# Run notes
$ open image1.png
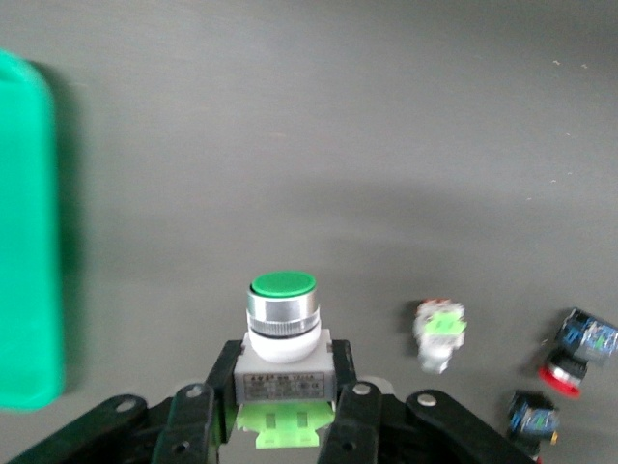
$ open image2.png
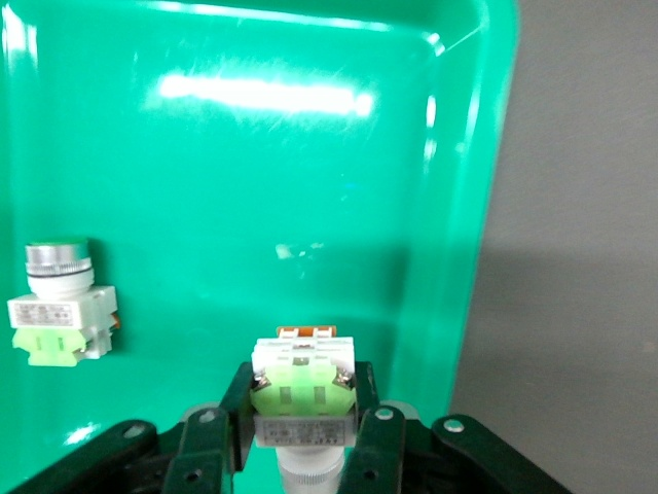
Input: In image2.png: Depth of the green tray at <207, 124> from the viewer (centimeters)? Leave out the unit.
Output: 20
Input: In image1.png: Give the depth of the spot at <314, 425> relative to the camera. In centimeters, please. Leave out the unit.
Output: 14
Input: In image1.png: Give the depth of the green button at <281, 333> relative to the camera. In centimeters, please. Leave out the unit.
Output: 14
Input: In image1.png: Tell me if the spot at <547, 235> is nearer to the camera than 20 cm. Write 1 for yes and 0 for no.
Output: 0
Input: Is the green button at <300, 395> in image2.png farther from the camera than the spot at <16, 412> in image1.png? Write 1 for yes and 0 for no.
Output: 0
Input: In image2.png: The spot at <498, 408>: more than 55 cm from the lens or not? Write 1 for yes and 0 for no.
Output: 0
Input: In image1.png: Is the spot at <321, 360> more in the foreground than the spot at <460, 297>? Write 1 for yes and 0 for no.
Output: 1
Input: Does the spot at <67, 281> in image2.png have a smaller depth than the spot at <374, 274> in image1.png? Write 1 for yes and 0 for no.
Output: 1
